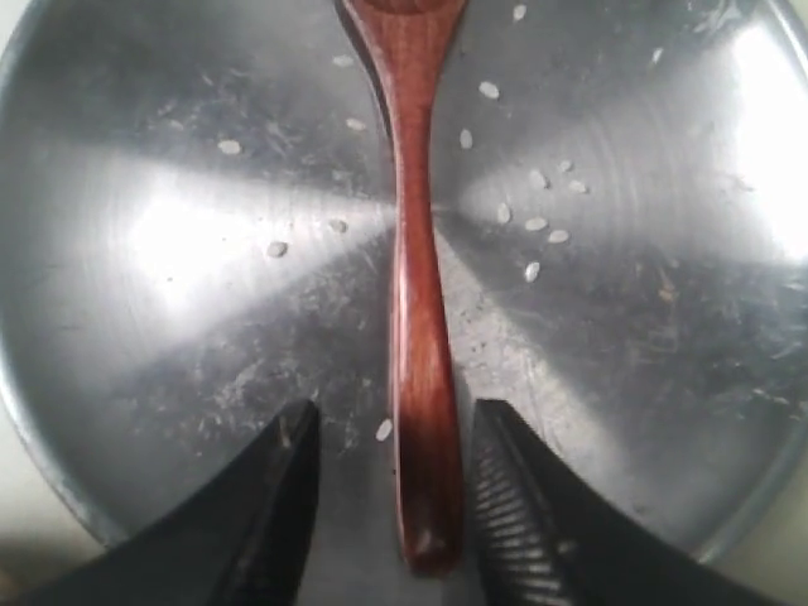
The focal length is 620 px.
The lateral move that lines the hand up with the spoon near 405,34 is 2 mm to the right.
Projected onto the approach axis, the distance from the fingertips to the spoon near 405,34 comes to 58 mm.
In my own camera frame, to point at the spoon near 405,34 I have to go up.
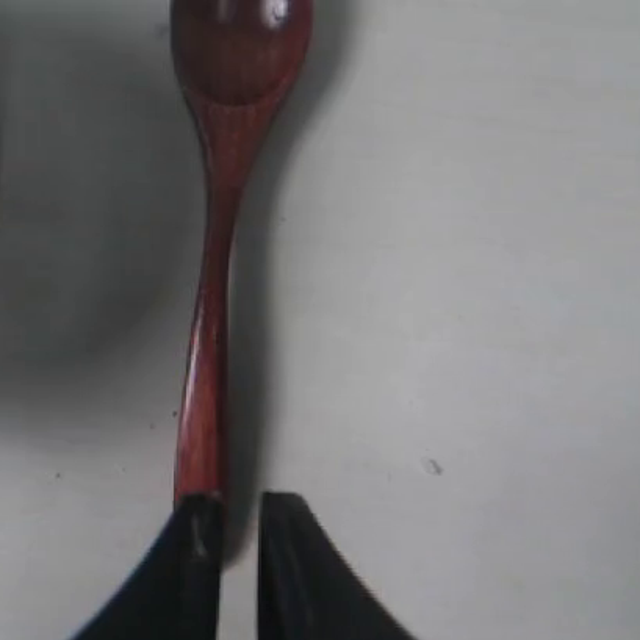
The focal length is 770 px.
Projected onto the approach axis, the distance from the fingertips to the spoon near 238,47 comes to 127 mm.
In my own camera frame, to point at the spoon near 238,47 I have to go up.
